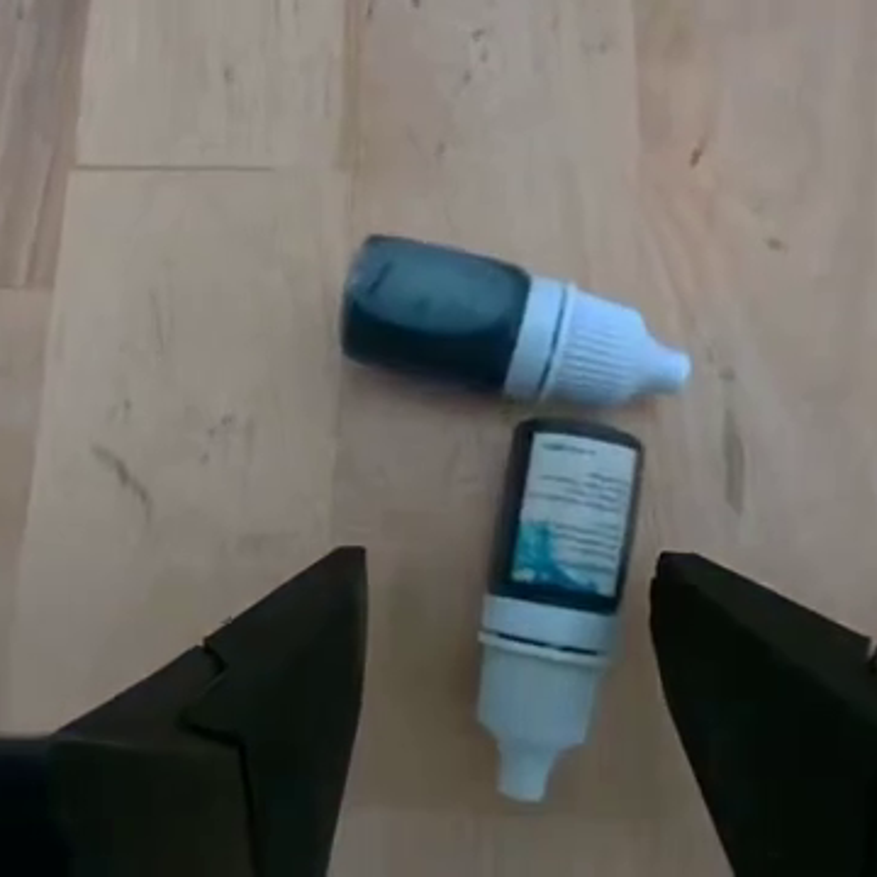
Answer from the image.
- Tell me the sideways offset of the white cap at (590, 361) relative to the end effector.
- right by 0.01 meters
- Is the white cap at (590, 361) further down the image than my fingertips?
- no
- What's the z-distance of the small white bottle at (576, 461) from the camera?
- 0.10 meters
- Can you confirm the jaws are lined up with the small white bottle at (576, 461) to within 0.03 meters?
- yes
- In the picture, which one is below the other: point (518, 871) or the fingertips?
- point (518, 871)
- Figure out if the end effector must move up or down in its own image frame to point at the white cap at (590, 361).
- up
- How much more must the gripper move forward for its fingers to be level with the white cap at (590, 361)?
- 0.01 meters
